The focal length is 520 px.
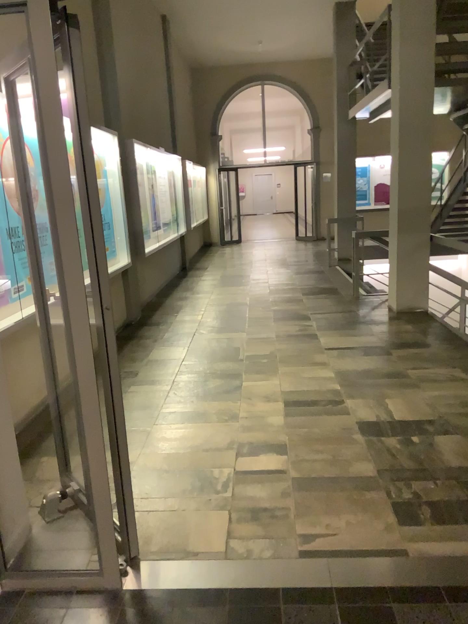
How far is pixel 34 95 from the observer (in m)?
1.64

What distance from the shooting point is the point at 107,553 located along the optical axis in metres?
2.06

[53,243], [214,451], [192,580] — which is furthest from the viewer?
[214,451]

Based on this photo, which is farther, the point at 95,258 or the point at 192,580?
the point at 192,580

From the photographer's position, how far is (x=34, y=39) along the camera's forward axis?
161 cm

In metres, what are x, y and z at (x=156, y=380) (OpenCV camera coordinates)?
(-0.64, 0.62, 4.28)

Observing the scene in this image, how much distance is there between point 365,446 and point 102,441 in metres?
1.67

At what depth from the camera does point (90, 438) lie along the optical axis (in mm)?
1913

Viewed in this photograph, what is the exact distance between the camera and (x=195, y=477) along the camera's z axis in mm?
2779

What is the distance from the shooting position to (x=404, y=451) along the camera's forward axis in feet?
9.57

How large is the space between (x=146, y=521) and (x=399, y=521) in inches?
45.6

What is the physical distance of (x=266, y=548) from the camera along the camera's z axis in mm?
2172

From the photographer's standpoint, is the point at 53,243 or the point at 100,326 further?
the point at 100,326

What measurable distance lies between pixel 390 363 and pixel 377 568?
2.52 m

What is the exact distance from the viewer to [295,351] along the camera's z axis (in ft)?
15.8

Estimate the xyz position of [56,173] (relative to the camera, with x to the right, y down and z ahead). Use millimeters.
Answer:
(-582, -435, 1697)

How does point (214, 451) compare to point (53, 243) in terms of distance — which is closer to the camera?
point (53, 243)

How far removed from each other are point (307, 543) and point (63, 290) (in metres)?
1.45

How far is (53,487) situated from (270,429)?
4.49 feet

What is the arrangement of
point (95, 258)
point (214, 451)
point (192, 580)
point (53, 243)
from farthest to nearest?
1. point (214, 451)
2. point (192, 580)
3. point (95, 258)
4. point (53, 243)

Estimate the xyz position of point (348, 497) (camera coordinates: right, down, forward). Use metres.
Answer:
(0.56, 0.93, 2.51)

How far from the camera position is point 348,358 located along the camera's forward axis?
4.55m

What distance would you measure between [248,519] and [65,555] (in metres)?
0.81
